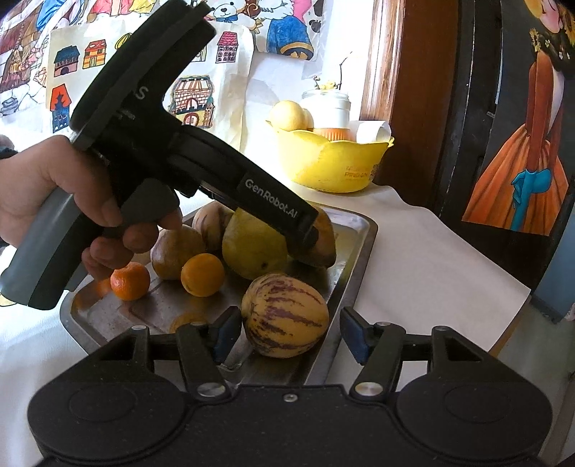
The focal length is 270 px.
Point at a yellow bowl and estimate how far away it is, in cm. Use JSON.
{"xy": [316, 162], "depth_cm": 37.4}
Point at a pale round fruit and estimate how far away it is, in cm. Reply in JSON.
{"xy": [288, 115], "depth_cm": 35.7}
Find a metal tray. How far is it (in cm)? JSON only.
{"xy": [92, 315], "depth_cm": 16.4}
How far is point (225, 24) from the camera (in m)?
0.33
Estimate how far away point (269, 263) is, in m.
0.21
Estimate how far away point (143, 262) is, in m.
0.23
